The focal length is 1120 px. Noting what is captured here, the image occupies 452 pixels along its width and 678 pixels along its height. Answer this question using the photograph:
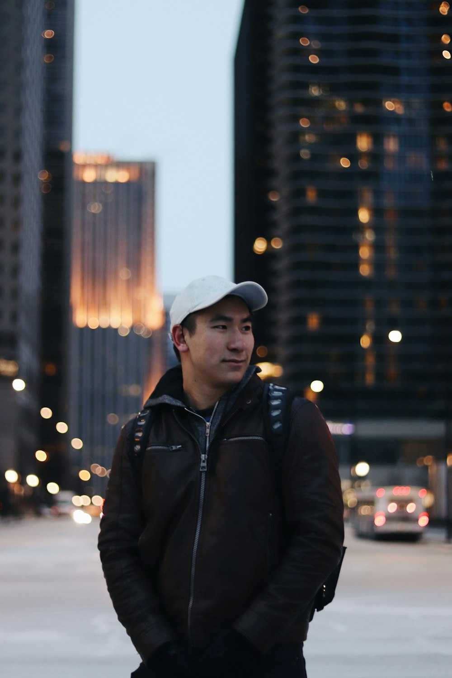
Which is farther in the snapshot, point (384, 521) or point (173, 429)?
point (384, 521)

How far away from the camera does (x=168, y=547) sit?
142 inches

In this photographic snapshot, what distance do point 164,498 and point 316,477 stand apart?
0.50 meters

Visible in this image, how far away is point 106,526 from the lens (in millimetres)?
3848

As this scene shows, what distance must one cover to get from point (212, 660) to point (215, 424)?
743 millimetres

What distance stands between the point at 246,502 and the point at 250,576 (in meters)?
0.23

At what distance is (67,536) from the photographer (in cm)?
4866

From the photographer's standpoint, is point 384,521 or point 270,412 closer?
point 270,412

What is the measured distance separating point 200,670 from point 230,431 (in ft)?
2.47

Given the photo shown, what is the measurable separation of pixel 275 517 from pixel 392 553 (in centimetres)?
2983

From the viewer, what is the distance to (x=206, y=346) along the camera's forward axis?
3.78m

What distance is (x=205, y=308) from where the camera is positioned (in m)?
3.81

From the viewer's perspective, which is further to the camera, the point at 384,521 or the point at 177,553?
the point at 384,521

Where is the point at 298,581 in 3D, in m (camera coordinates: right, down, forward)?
(0.22, 0.75, 3.45)

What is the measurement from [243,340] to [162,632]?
0.98 metres

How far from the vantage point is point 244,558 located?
11.4ft

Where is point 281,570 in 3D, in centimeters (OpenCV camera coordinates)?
(17, 71, 346)

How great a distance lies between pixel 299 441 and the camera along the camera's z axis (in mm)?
3580

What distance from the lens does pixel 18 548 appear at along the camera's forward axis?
117 feet

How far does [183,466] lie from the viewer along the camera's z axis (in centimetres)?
363

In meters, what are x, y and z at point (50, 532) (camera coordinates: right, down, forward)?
(-8.90, 9.82, 57.03)
